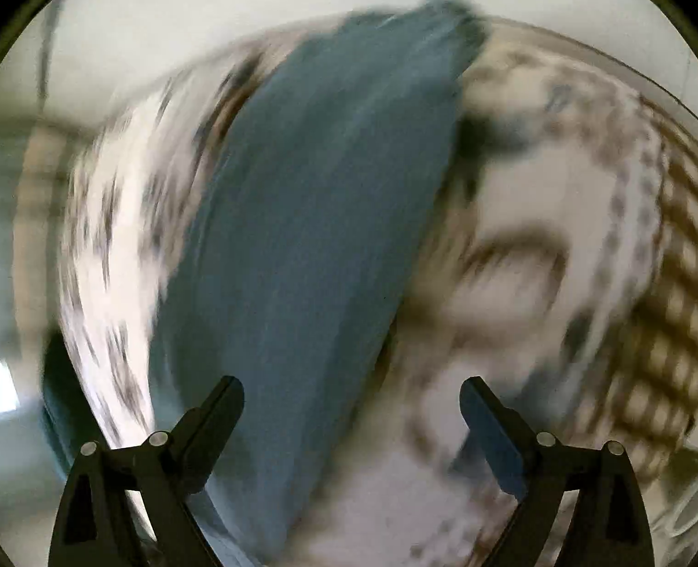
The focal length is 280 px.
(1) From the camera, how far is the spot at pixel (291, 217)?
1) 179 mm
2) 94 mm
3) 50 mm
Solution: 1) 179 mm
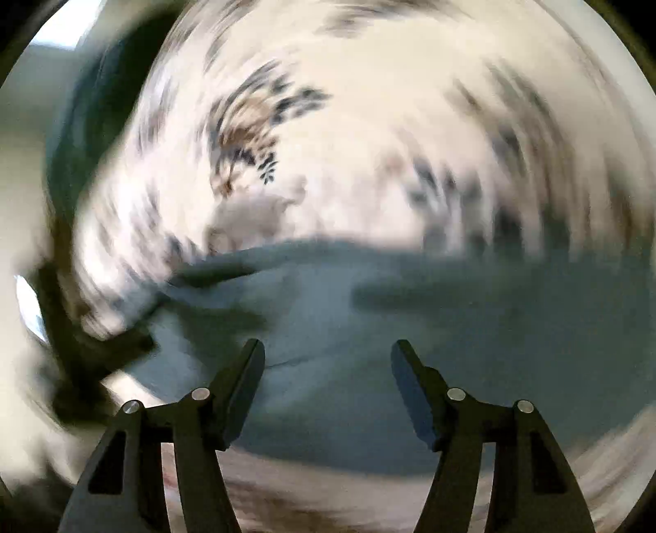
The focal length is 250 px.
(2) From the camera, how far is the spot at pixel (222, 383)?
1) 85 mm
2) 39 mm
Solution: 1) 85 mm
